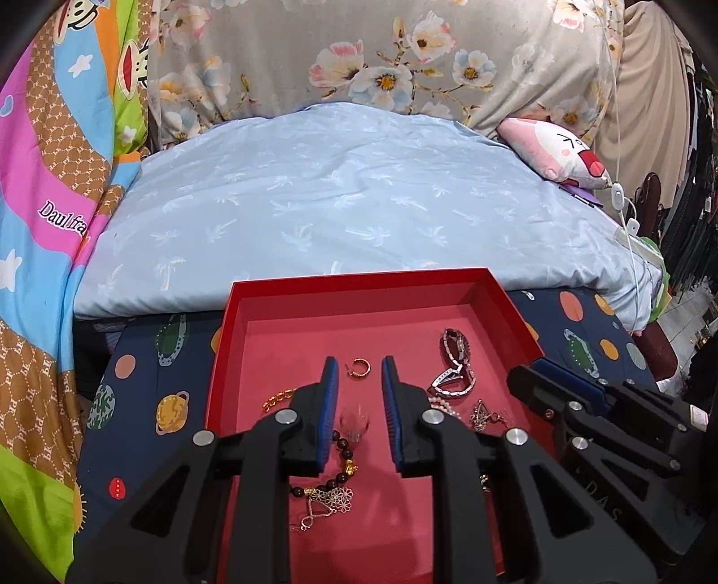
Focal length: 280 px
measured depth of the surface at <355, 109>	0.777 m
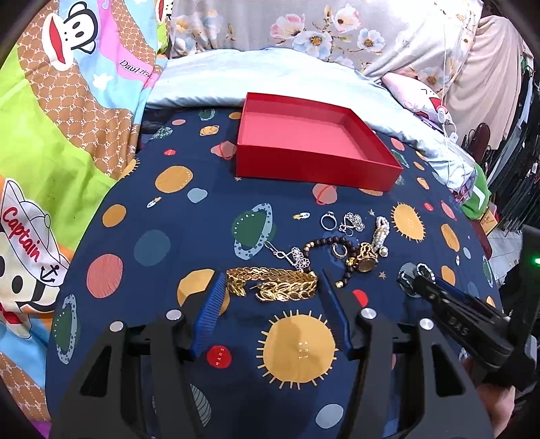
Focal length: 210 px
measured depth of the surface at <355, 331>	0.063 m
